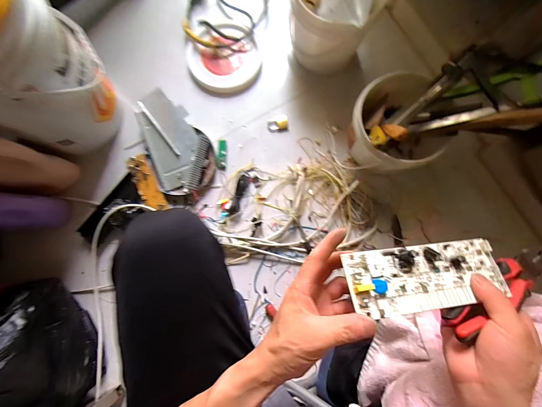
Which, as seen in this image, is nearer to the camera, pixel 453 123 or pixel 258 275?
pixel 453 123

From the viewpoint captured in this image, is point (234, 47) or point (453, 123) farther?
point (234, 47)

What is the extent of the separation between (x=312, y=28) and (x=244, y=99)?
0.871 feet

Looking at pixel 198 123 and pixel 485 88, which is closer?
pixel 485 88

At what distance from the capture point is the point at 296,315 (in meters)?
0.275

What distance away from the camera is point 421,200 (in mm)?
754

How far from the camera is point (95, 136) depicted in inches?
30.23

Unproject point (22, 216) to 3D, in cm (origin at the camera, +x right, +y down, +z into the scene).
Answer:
(-71.0, 3.7, 76.6)

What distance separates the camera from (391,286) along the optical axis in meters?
0.288

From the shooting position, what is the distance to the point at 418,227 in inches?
29.10

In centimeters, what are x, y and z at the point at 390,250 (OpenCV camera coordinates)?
(13.8, 5.4, 31.0)

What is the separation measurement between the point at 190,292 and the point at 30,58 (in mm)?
531

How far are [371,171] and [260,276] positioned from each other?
16.37 inches

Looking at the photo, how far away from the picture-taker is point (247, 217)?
74.9 cm

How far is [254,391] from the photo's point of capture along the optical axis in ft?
0.900

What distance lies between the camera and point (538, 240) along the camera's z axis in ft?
2.368

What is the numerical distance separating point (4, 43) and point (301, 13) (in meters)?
0.581

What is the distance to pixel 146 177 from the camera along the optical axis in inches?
28.73

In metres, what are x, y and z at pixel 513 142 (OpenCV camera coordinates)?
(0.653, -0.164, 0.724)

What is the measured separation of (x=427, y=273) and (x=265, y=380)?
0.688 ft

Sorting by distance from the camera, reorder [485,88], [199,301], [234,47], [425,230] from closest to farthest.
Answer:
1. [199,301]
2. [485,88]
3. [425,230]
4. [234,47]

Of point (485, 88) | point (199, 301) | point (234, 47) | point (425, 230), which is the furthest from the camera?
point (234, 47)

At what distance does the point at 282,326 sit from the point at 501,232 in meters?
0.818
